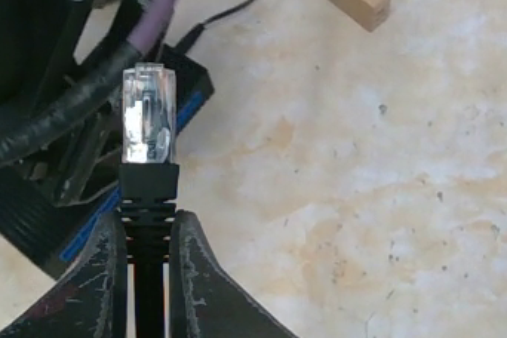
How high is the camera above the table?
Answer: Around 32.9 cm.
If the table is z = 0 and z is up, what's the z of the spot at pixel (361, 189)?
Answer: Around 0.0 cm.
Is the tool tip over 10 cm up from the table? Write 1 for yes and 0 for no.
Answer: 1.
